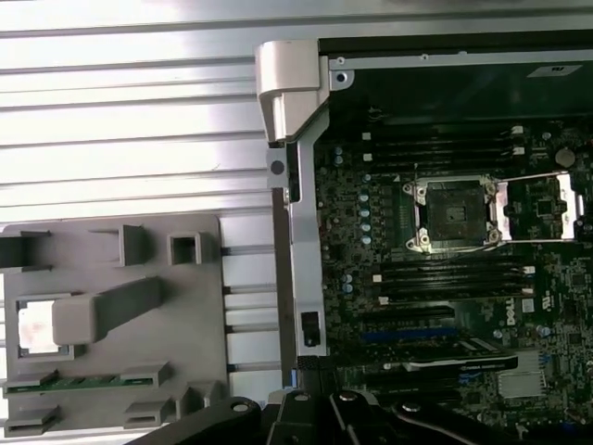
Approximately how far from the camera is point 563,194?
317 millimetres

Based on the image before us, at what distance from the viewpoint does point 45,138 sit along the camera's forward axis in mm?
378

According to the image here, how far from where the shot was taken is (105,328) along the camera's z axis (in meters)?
0.245

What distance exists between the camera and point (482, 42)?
21.5 centimetres

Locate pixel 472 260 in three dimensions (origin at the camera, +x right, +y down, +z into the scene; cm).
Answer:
(17.5, 3.4, 36.1)

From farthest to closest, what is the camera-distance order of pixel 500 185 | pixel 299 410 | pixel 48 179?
pixel 48 179
pixel 500 185
pixel 299 410

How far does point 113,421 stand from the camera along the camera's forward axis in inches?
14.30

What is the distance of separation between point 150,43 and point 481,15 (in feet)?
1.160

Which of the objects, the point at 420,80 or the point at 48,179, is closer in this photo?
the point at 420,80

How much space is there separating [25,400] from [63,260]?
14.1 centimetres

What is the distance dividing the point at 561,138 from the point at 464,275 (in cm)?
17.2

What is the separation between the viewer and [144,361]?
1.204ft

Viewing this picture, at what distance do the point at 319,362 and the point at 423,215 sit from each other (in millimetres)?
246

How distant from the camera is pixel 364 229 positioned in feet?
1.158

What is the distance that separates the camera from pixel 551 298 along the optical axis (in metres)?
0.364

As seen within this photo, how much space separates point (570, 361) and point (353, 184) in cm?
27.9

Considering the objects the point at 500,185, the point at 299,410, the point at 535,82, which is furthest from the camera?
the point at 500,185

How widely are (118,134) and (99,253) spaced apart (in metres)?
0.124

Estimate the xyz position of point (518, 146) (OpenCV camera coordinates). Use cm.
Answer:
(21.6, -7.7, 35.1)

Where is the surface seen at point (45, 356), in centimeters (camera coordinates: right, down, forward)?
(-24.1, 12.6, 35.2)

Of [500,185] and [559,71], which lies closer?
[559,71]

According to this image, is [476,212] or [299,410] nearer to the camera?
[299,410]

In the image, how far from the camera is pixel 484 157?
364 millimetres
